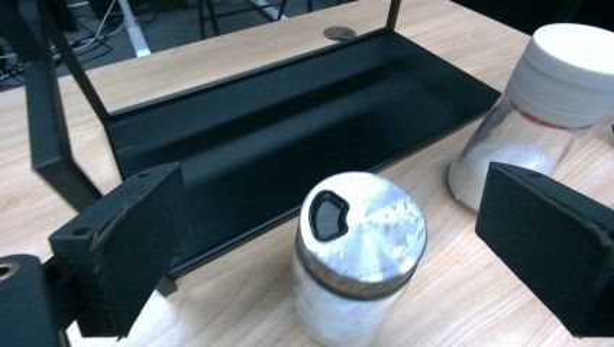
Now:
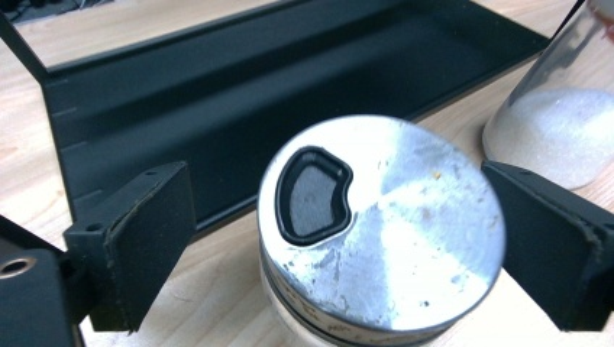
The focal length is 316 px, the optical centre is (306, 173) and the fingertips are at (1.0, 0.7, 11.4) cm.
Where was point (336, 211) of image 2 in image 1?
[340, 225]
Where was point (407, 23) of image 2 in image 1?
[393, 80]
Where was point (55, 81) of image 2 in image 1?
[116, 123]
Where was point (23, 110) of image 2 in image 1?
[90, 145]
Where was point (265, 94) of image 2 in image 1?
[281, 137]
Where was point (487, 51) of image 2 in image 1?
[455, 105]
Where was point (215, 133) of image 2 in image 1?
[243, 168]
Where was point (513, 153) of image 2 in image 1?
[467, 189]
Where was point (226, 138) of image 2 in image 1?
[253, 172]
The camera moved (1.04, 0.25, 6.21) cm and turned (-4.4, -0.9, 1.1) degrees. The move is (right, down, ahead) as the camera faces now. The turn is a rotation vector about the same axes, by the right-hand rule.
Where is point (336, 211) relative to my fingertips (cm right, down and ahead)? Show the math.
In image 1: (340, 225)
Lens distortion: small
Corrected for the turn = (340, 225) rotated by (4.4, 0.9, -1.1) degrees = (345, 200)
Disparity in y = 200 - 211 = -11 px
Pixels from centre = 200 - 173 = 27 px
Depth = (focal length * move down - pixels from centre * move ahead) / disparity = (316 * 0.25 - 27 * 6.21) / (-11) = (79 - 167.67) / (-11) = -88.67 / (-11) = 8.1 cm
Right of the camera = (x - centre x) * depth / focal length = (336 - 306) * 8.1 / 316 = 0.8 cm
Down from the camera = (y - centre y) * depth / focal length = (211 - 173) * 8.1 / 316 = 1.0 cm
From the fingertips = (right, down, depth) - fingertips = (0.8, 1.0, 8.1) - (1.0, 0.7, 11.4) = (-0.2, 0.3, -3.3) cm
Is that point where the fingertips would close? maybe
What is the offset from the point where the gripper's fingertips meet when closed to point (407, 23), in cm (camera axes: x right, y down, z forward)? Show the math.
In image 1: (393, 80)
Lens distortion: small
Corrected for the turn = (393, 80) rotated by (4.4, 0.9, -1.1) degrees = (399, 51)
Disparity in y = 51 - 23 = 28 px
Pixels from centre = 51 - 173 = -122 px
Depth = (focal length * move down - pixels from centre * move ahead) / disparity = (316 * 0.25 - (-122) * 6.21) / 28 = (79 - (-757.62)) / 28 = 836.62 / 28 = 29.9 cm
Right of the camera ~ 9.6 cm
Down from the camera ~ -14.4 cm
From the fingertips = (right, down, depth) - fingertips = (9.6, -14.4, 29.9) - (1.0, 0.7, 11.4) = (8.6, -15.1, 18.5) cm
Is that point where the fingertips would close? no
